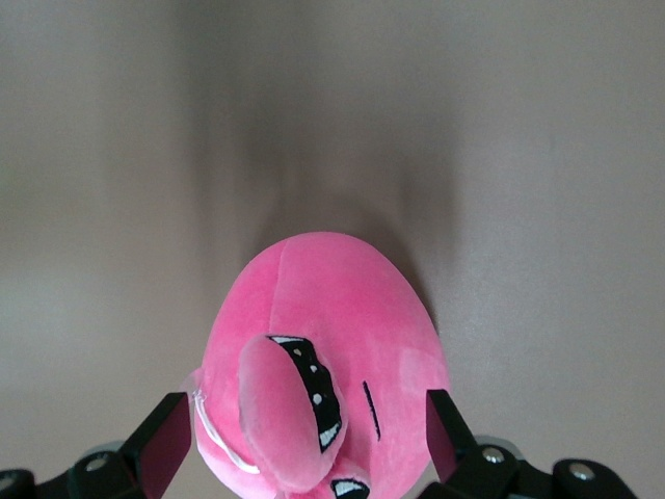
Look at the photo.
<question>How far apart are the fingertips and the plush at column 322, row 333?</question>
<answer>Roughly 0.044 meters.</answer>
